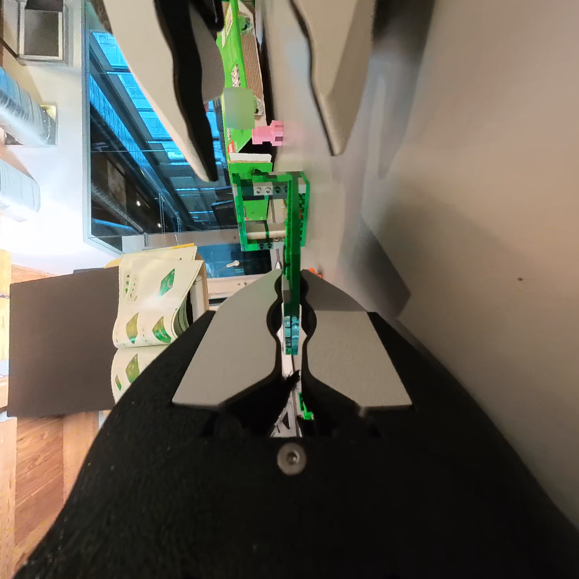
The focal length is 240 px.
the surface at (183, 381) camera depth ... 0.07 m
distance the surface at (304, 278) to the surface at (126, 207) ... 5.21 m
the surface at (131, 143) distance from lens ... 4.26 m
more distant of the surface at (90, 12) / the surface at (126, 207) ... the surface at (126, 207)
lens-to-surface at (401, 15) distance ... 0.08 m
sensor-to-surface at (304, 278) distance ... 0.12 m
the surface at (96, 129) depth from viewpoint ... 3.48 m
